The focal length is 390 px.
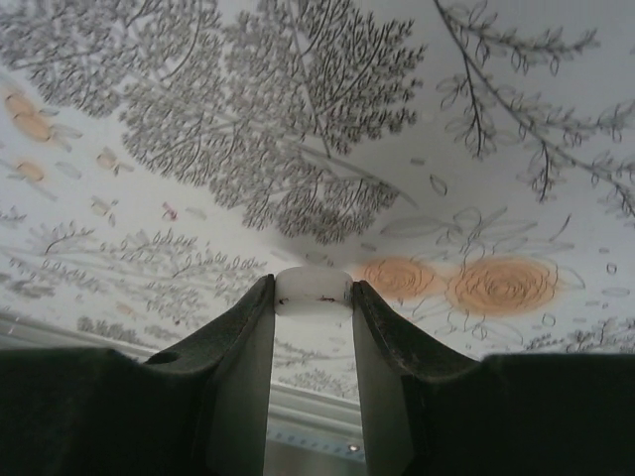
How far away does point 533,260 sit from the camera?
139 mm

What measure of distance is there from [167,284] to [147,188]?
0.063 m

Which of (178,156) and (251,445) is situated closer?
(251,445)

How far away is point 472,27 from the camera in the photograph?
88mm

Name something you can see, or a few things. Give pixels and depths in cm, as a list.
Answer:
- orange blotch [501,285]: 15.2 cm
- small white cap [314,295]: 13.4 cm

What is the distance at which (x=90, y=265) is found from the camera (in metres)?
0.189

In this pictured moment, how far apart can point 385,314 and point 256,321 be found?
0.034 meters

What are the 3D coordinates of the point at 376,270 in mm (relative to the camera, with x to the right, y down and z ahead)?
(23, 14, 157)

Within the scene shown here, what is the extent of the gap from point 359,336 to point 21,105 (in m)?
0.133

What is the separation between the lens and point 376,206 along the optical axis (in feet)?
0.434

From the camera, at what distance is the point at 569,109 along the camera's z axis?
0.098 m

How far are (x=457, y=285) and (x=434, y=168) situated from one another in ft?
0.195

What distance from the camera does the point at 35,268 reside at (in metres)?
0.199

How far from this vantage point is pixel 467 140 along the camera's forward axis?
4.28 inches

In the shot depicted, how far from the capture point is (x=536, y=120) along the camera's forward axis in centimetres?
10.1

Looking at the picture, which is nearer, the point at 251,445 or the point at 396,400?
the point at 396,400

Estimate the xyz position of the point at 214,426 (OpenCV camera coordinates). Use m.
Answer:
(-0.017, 0.031, 0.062)

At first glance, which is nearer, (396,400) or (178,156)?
(396,400)
